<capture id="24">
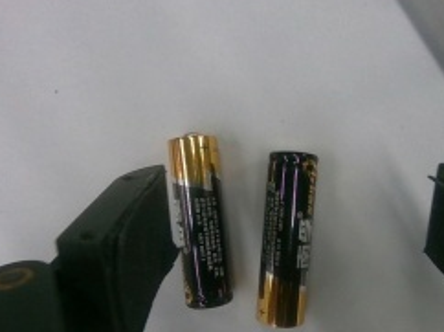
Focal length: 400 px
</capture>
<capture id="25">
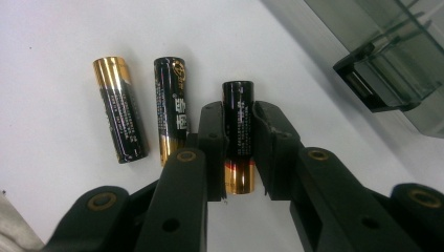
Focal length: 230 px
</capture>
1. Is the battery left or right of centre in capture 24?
Right.
